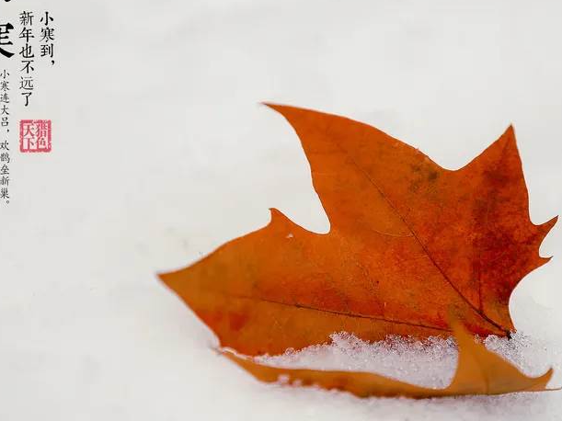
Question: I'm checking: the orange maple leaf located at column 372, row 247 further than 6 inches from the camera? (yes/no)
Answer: yes

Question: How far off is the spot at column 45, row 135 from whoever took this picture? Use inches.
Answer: It's about 11.1 inches away.

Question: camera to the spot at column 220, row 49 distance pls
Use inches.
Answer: 11.1 inches, roughly.

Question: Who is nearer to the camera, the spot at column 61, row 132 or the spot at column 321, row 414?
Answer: That's the spot at column 321, row 414.

